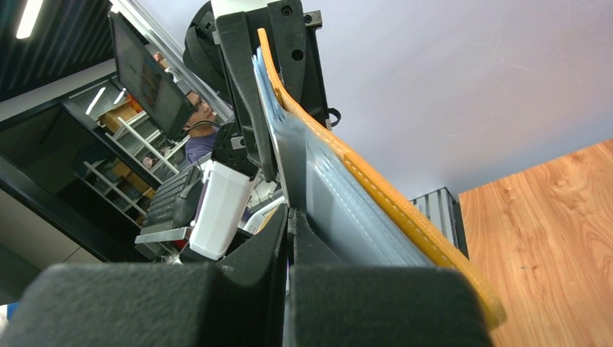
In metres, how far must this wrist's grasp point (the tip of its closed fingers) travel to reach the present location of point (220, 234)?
0.30

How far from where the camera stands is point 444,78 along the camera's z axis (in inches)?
22.41

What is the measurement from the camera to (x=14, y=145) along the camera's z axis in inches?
145.36

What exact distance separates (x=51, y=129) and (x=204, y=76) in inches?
193.68

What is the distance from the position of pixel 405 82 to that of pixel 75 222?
13.972ft

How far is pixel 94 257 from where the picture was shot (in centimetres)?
361.2

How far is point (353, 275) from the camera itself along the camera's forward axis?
0.03 m

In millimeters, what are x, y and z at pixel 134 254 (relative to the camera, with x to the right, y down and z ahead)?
(-2178, 1068, 3967)

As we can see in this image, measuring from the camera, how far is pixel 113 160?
4.16 meters

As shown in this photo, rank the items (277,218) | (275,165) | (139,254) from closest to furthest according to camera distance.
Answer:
(277,218) → (275,165) → (139,254)

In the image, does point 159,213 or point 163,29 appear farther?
point 159,213

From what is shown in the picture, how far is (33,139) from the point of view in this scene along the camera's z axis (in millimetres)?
3845

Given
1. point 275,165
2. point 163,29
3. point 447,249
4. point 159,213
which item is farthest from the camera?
point 159,213

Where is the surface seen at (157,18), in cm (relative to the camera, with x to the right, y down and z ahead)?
(-30.8, -32.4, 65.2)

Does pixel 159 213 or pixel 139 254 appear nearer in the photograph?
pixel 159 213

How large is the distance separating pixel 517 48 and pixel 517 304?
0.40 meters

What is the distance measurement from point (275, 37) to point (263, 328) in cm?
18.4

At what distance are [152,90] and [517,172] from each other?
767 millimetres

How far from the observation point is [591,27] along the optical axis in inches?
18.51

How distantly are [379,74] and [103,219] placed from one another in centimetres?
444.1

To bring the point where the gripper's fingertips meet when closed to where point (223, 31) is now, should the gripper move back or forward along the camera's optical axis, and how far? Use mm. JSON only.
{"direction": "forward", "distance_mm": 54}

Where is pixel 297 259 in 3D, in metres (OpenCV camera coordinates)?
(-0.002, 0.023, 0.082)

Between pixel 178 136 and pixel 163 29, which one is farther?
pixel 178 136

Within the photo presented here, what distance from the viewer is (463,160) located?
650 millimetres

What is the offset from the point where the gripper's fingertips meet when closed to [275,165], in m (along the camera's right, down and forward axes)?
(-0.009, -0.023, 0.018)

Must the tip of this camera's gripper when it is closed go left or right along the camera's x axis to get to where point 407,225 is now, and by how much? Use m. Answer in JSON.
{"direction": "right", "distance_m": 0.034}

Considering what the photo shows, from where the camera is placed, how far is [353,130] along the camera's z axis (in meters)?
0.68
